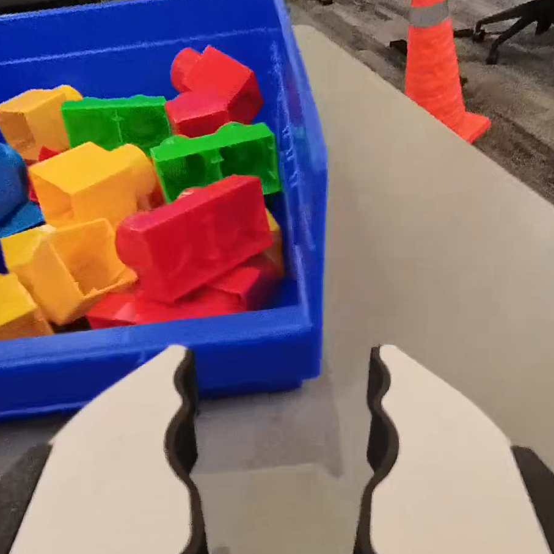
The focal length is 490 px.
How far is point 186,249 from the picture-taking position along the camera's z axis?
0.698 feet

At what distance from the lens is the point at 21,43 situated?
0.387 meters

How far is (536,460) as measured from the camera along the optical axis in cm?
8.2

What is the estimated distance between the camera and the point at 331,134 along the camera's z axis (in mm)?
439

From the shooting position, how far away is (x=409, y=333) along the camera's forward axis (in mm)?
238

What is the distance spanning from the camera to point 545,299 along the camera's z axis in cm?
24.7

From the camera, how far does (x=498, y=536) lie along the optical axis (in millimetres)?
66

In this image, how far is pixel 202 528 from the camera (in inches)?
2.67
